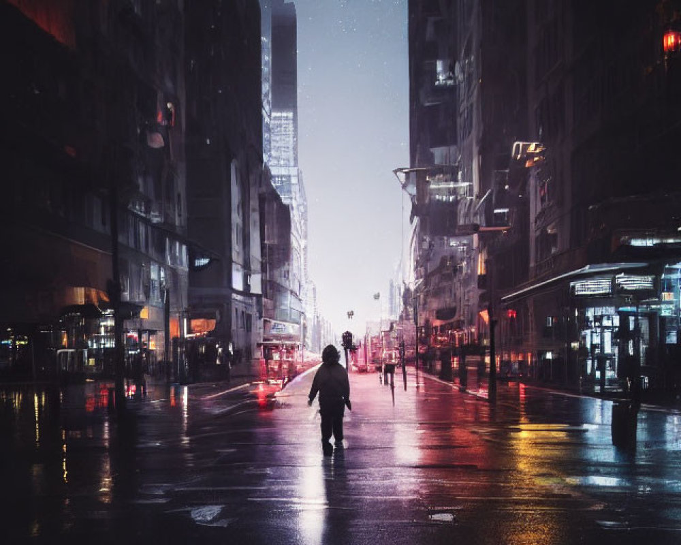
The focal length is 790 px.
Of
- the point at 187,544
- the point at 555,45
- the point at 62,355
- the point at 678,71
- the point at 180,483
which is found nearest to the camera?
the point at 187,544

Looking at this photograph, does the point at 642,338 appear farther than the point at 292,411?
Yes

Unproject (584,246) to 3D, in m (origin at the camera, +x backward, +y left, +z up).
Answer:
(-34.06, -10.59, 1.11)

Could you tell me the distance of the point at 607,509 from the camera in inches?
362

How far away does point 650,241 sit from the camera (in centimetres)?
2830

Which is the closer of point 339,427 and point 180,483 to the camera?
point 180,483

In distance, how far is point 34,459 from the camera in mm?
14445

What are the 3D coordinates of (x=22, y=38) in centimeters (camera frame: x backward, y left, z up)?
(-3391, 1374, 1010)

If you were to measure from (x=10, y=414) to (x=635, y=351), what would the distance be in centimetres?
2103

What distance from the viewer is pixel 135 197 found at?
48.0m

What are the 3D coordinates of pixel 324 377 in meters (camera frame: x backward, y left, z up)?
(-15.14, 0.31, -2.01)

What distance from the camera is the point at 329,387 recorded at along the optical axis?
15.0 m

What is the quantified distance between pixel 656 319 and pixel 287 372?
2864 centimetres

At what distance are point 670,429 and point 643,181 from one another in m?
18.7

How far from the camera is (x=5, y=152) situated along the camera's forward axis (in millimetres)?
32125

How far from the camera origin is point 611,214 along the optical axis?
32.0 meters

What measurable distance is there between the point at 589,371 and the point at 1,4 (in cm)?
2966

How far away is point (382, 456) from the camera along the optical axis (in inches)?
554

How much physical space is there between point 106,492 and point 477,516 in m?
5.16

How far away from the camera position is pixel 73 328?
1487 inches

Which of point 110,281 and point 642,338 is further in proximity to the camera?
point 642,338

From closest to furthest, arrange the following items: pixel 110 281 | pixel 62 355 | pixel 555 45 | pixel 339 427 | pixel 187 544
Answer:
pixel 187 544, pixel 339 427, pixel 110 281, pixel 62 355, pixel 555 45

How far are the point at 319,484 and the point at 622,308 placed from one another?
77.4ft
